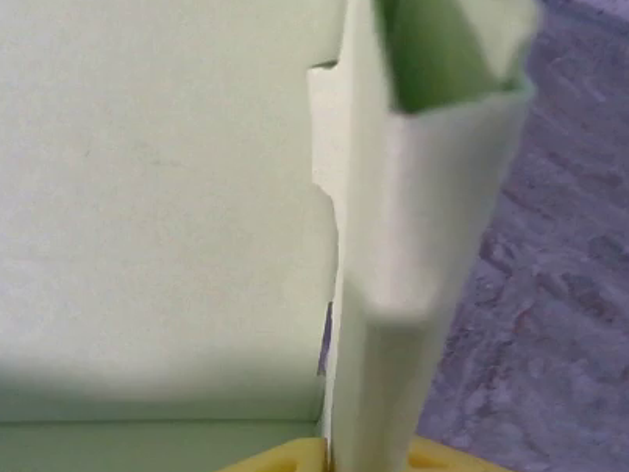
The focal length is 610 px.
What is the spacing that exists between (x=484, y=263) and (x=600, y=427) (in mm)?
109

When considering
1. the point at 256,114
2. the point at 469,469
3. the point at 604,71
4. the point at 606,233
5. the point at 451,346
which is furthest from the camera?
the point at 604,71

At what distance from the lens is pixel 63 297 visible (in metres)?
0.16

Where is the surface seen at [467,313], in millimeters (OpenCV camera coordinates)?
(85, 43, 335)

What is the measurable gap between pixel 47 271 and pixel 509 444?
0.25m

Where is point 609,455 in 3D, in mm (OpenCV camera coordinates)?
(159, 118, 319)

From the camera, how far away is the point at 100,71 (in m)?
0.12

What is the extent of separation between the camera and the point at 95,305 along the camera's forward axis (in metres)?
0.16

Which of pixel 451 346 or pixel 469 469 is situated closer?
pixel 469 469

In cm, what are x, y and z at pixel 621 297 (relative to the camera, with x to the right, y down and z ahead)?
(18.8, 3.8, 36.2)

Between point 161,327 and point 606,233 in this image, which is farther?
point 606,233

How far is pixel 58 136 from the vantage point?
0.13 meters

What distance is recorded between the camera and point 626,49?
45.8 centimetres

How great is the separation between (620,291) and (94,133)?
0.33 meters

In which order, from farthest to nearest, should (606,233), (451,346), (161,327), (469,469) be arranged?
(606,233)
(451,346)
(161,327)
(469,469)

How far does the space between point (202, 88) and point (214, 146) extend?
0.044 feet

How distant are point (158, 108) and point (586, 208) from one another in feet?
1.08

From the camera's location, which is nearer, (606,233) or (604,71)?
(606,233)

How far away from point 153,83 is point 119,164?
0.02 meters

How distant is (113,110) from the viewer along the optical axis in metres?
0.13

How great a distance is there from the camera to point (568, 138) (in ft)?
1.33

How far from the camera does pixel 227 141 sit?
0.437 ft

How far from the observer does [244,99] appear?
0.13 meters
